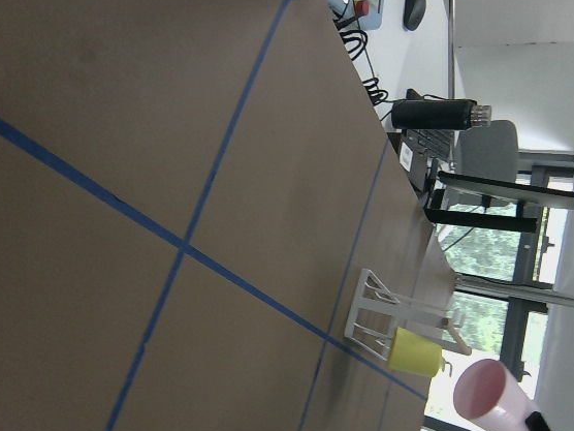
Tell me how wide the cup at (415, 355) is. 3.4 inches
